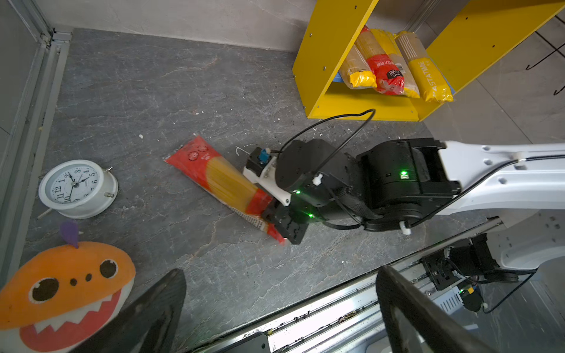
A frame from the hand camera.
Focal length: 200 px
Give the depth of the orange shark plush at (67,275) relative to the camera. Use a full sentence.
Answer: From the viewpoint of this photo, the orange shark plush at (67,275) is 23.2 centimetres away.
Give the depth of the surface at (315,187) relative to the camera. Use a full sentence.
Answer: From the viewpoint of this photo, the surface at (315,187) is 21.9 centimetres away.
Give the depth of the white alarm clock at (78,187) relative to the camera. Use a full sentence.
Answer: From the viewpoint of this photo, the white alarm clock at (78,187) is 32.2 centimetres away.
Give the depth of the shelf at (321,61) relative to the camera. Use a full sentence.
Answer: From the viewpoint of this photo, the shelf at (321,61) is 51.4 centimetres away.
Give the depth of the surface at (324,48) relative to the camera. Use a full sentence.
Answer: From the viewpoint of this photo, the surface at (324,48) is 50.0 centimetres away.
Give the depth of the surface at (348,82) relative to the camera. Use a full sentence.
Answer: From the viewpoint of this photo, the surface at (348,82) is 46.9 centimetres away.
